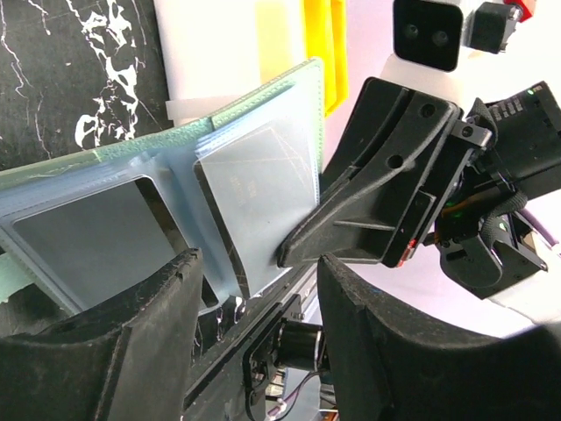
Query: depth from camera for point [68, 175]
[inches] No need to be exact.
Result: Approximately 5in.
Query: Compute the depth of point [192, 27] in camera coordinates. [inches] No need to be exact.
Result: Looks like 10in.
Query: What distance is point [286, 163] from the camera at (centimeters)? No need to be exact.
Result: Roughly 16cm.
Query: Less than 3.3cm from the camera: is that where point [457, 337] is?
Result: Nope
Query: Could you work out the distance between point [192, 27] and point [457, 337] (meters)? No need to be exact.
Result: It's about 0.26m.
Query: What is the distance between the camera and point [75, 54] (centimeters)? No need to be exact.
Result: Close to 21cm.
